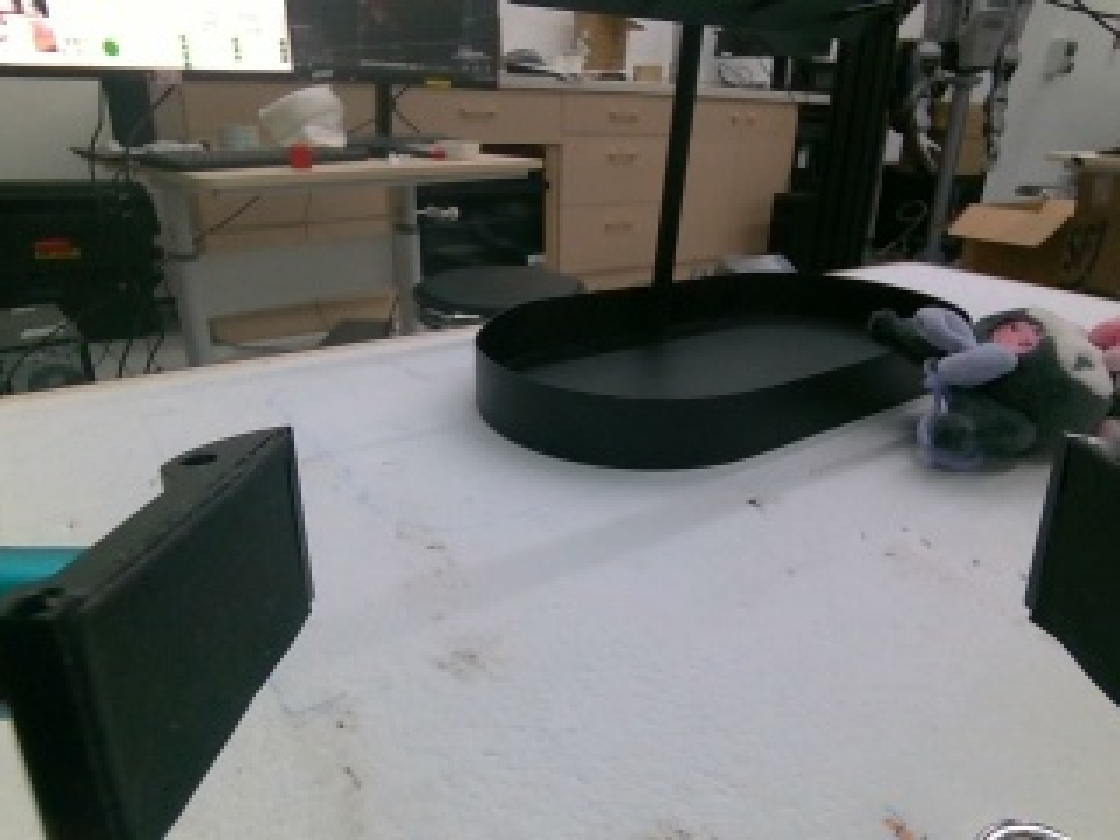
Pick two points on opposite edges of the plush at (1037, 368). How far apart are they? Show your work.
True size ~ 5.8 cm
Opposite edges: (1037, 309), (1037, 449)
Size in the image = 449 - 309 = 140 px
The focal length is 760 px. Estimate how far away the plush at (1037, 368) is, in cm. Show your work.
Distance = focal length * true size / size in the image = 760 * 5.8 / 140 = 31.5 cm
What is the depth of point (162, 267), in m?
2.40
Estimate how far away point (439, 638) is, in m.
0.20
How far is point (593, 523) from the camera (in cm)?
25.8
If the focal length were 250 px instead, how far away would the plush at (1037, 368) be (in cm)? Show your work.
Distance = focal length * true size / size in the image = 250 * 5.8 / 140 = 10.4 cm
